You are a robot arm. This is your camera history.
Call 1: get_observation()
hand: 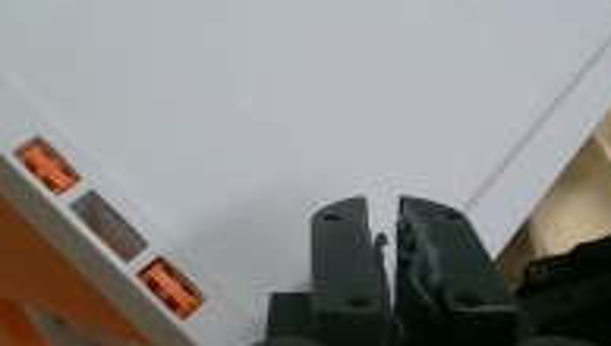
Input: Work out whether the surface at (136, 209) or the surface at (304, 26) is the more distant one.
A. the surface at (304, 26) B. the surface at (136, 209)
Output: A. the surface at (304, 26)
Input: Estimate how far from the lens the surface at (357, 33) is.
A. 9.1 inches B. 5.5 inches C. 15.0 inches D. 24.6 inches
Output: B. 5.5 inches
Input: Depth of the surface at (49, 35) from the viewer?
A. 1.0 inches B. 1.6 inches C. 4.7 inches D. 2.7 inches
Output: C. 4.7 inches
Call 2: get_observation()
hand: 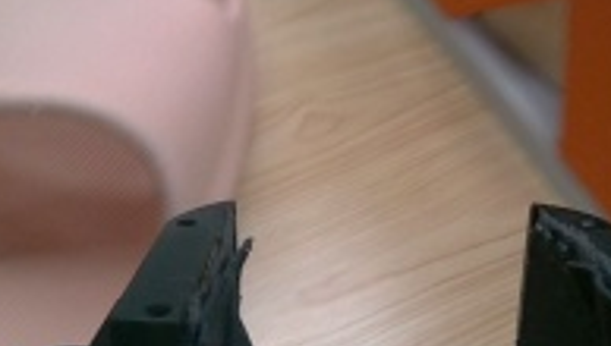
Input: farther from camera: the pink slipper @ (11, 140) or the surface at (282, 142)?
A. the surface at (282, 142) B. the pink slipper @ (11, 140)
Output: A. the surface at (282, 142)
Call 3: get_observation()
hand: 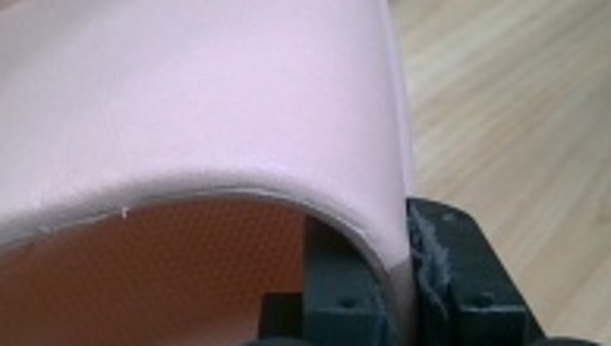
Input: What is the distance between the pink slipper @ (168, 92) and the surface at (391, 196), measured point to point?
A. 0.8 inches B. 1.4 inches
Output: B. 1.4 inches
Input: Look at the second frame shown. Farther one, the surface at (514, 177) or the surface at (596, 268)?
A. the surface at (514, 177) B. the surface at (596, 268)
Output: A. the surface at (514, 177)
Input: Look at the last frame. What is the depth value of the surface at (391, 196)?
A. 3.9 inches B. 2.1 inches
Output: A. 3.9 inches
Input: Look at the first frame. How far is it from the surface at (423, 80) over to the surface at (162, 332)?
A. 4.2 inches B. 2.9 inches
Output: B. 2.9 inches
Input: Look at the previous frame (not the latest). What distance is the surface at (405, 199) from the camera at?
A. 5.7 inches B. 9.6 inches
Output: B. 9.6 inches
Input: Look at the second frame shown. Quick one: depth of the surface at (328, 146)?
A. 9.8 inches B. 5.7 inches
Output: A. 9.8 inches
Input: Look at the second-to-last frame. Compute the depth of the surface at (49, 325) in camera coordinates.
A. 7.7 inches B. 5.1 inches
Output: A. 7.7 inches
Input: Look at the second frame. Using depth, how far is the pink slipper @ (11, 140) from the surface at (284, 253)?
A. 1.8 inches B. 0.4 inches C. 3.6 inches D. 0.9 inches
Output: C. 3.6 inches
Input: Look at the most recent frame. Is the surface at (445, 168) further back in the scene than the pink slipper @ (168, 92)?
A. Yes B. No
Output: A. Yes
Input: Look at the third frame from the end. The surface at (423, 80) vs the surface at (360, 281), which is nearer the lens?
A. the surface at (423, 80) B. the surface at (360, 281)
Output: B. the surface at (360, 281)
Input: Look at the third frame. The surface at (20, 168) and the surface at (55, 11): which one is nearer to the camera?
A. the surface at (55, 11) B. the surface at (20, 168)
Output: B. the surface at (20, 168)
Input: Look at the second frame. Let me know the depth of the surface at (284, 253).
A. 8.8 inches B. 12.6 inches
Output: A. 8.8 inches
